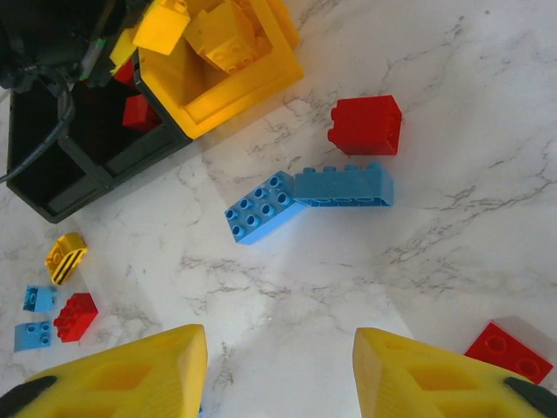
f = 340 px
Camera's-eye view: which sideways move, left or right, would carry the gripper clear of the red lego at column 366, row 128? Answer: left
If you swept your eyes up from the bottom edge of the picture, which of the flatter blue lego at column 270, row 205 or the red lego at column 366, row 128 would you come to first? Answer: the flatter blue lego
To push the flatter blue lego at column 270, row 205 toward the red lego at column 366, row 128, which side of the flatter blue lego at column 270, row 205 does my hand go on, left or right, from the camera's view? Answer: left
